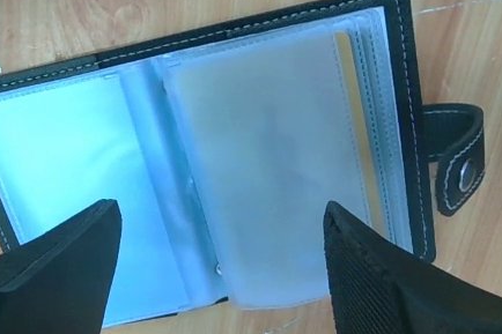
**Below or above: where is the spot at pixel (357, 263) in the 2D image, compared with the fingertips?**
below

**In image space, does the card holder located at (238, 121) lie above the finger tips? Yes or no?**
yes

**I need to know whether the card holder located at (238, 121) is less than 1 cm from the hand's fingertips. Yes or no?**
no

